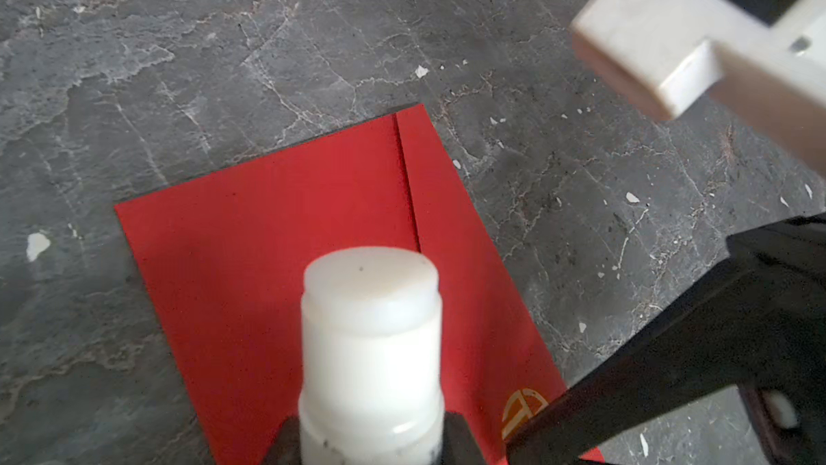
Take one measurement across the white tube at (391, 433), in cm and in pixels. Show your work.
Physical size ~ 2.2 cm
Edge pixels: (301, 433), (441, 433)
Size in pixels = 441 - 301 = 140 px
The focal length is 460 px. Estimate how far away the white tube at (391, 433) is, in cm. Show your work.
Distance = focal length * physical size / size in pixels = 460 * 2.2 / 140 = 7.2 cm
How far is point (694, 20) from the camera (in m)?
0.094
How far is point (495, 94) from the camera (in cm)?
20.2
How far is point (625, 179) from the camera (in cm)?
22.6
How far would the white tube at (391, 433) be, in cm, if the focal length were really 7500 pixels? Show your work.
Distance = focal length * physical size / size in pixels = 7500 * 2.2 / 140 = 117.9 cm
